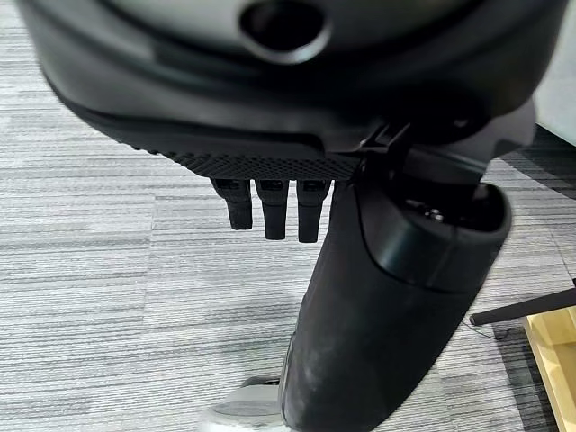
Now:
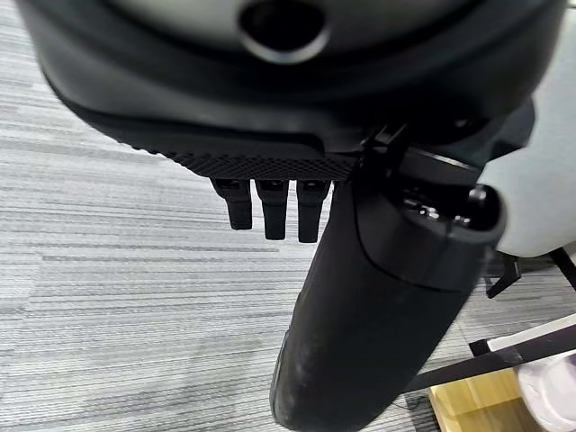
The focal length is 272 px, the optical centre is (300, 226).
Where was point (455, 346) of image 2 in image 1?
[556, 280]
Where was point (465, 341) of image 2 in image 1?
[569, 276]
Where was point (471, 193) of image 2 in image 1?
on the gripper
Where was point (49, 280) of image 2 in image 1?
[164, 217]
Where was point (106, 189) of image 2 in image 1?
hidden
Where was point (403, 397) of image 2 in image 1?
[490, 327]
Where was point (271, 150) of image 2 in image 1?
on the gripper
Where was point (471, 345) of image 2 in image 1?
[573, 280]
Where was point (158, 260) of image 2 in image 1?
hidden
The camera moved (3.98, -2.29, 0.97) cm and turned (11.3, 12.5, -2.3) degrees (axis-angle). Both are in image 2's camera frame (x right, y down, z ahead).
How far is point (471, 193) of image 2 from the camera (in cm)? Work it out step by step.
In image 1: it moves with the camera, so can't triangulate
Estimated depth: about 5.7 cm
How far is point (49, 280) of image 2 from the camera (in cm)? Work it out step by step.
In image 1: (164, 217)
Lens distortion: small
Corrected for the turn = (164, 217) rotated by (-11.3, -12.5, 2.3) degrees = (76, 266)
Shift in x = 76 - 49 = 27 px
Pixels from centre = 76 - 300 = -224 px
Depth = (focal length * move right - pixels from centre * move ahead) / shift = (272 * 3.98 - (-224) * 0.97) / 27 = (1082.56 - (-217.28)) / 27 = 1299.84 / 27 = 48.1 cm
